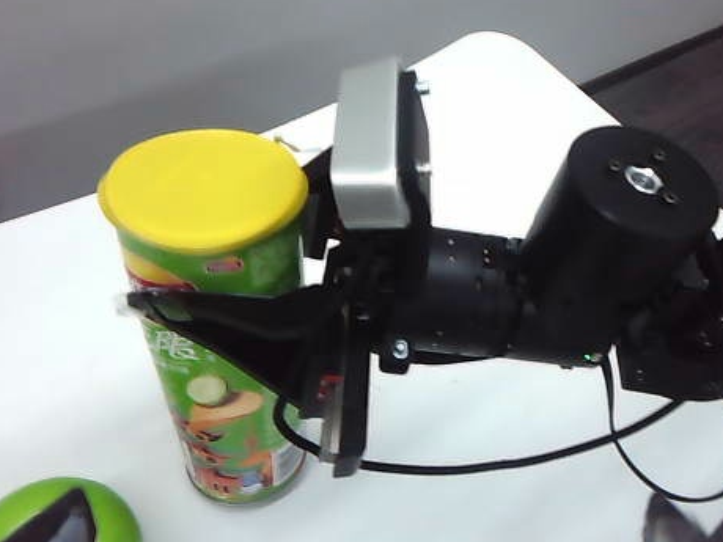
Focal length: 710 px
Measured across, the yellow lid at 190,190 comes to 74 millimetres.
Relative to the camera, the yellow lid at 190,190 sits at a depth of 267 millimetres.
